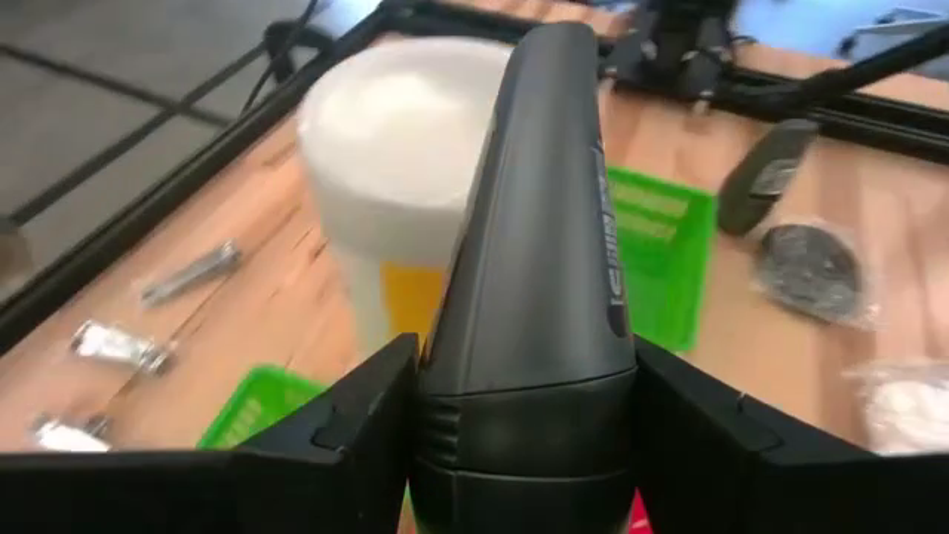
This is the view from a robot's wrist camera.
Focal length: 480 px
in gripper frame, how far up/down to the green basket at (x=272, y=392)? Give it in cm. 10.5 down
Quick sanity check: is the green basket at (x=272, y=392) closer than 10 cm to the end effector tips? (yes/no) no
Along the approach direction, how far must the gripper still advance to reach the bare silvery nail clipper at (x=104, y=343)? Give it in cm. 20.5
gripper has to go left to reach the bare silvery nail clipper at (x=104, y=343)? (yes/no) yes
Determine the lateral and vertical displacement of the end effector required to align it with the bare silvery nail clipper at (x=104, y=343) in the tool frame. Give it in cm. 27.8 to the left, then 10.9 down
